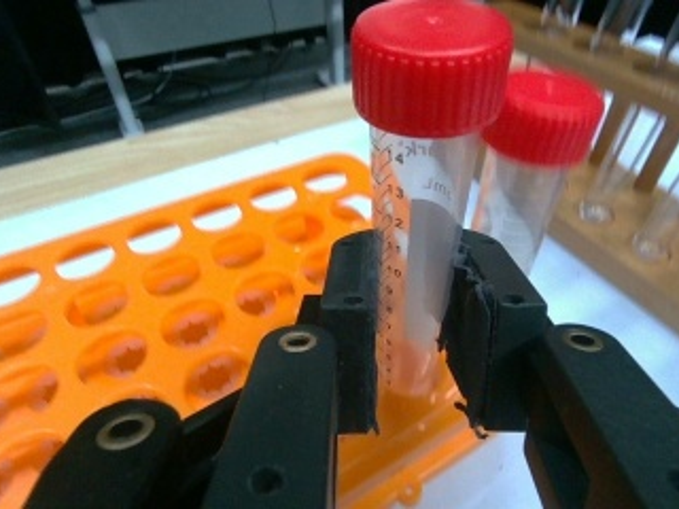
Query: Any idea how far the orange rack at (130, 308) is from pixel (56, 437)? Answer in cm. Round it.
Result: About 4 cm apart.
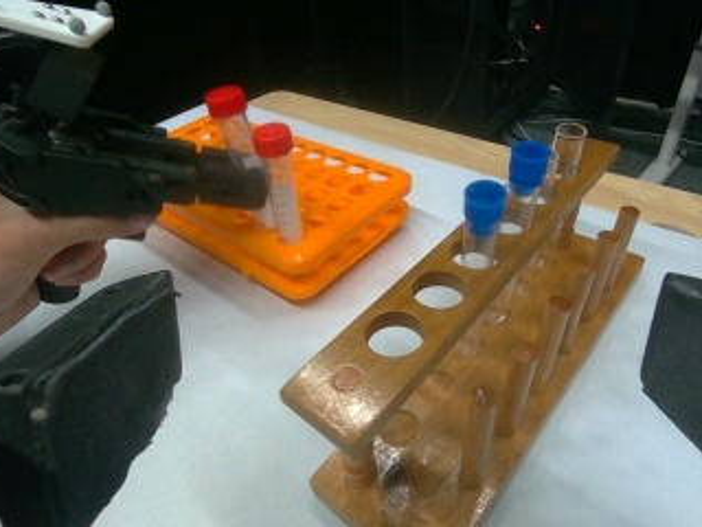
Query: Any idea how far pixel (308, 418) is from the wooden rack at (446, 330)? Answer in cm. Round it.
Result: About 6 cm apart.
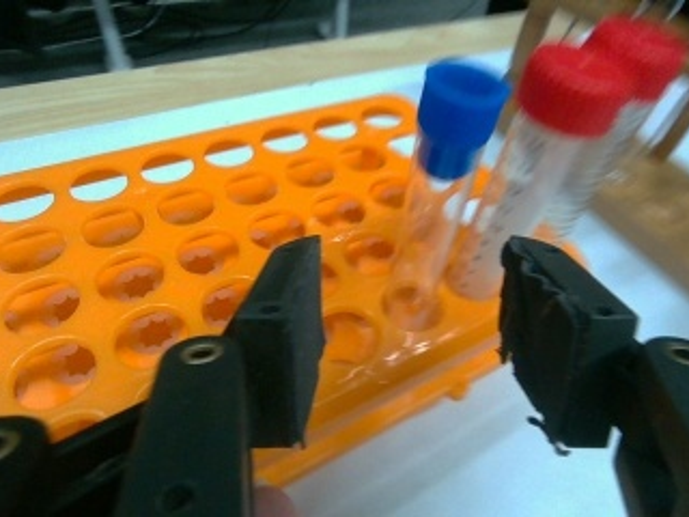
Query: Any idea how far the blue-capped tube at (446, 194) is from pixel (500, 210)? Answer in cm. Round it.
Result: About 2 cm apart.
